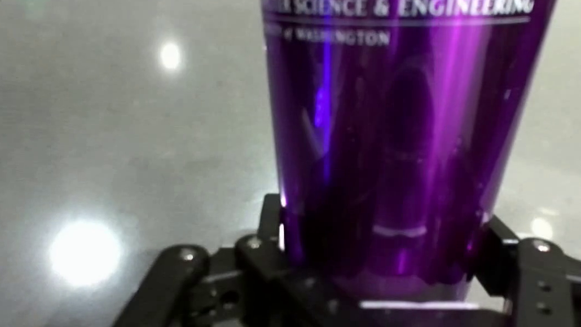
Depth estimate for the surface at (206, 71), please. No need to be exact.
About 31 centimeters

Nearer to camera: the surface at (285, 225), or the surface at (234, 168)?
The surface at (285, 225)

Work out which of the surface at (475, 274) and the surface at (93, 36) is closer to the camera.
The surface at (475, 274)

